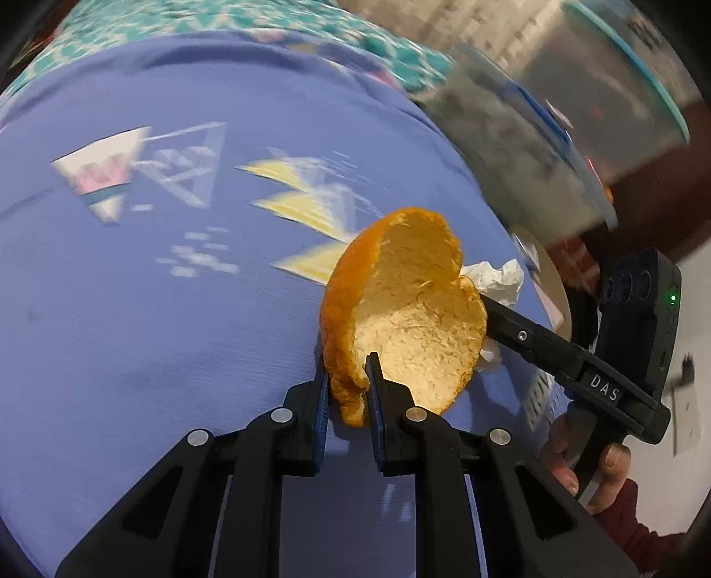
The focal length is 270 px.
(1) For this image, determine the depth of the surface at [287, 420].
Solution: About 6.8 centimetres.
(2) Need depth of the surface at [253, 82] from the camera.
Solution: About 21.7 centimetres.
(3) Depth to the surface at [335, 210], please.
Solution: About 17.8 centimetres.
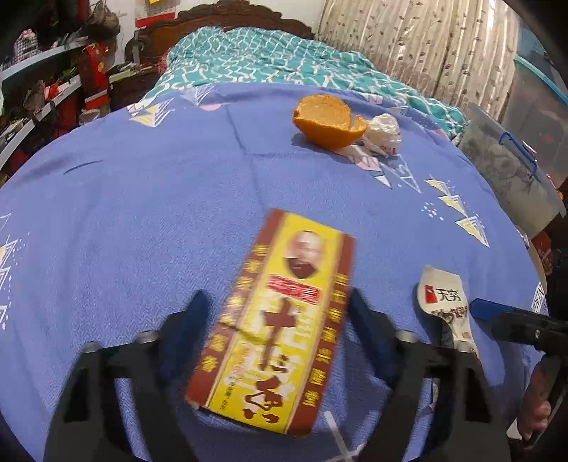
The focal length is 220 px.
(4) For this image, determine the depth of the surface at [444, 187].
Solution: About 27.0 centimetres.
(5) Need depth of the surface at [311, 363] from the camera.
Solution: About 8.8 centimetres.
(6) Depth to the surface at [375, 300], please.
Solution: About 13.7 centimetres.
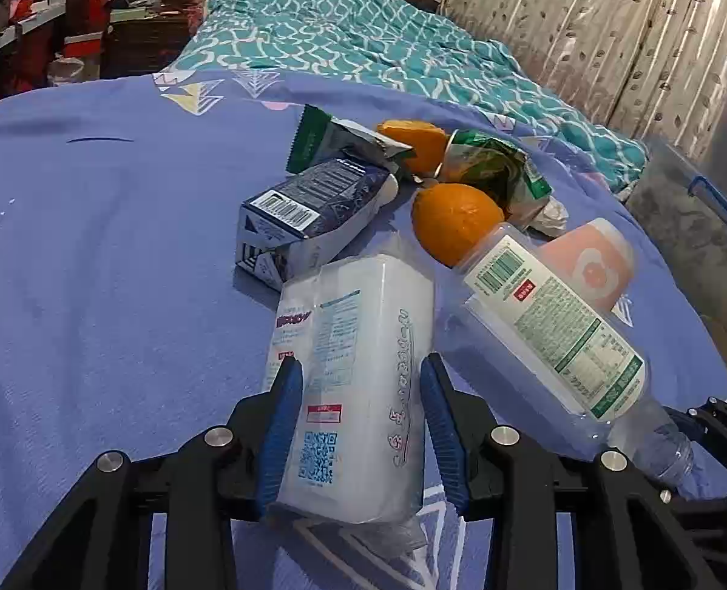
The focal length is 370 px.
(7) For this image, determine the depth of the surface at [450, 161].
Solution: About 30.3 centimetres.
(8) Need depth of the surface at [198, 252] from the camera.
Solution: About 21.5 centimetres.
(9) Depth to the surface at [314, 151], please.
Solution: About 27.2 centimetres.
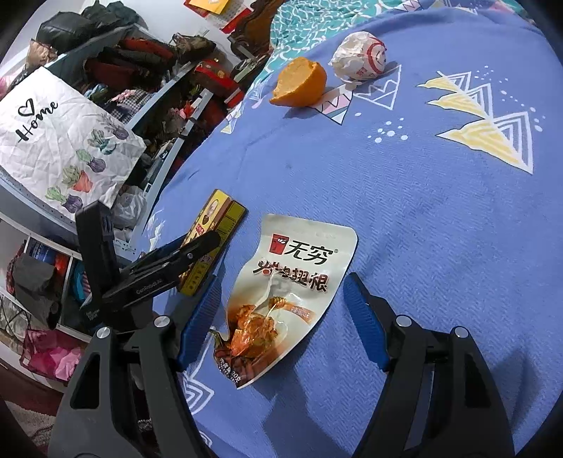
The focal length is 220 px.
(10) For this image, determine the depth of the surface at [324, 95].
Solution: About 25.2 centimetres.
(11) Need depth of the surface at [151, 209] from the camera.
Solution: About 100.6 centimetres.
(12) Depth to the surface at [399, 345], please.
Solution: About 6.1 centimetres.
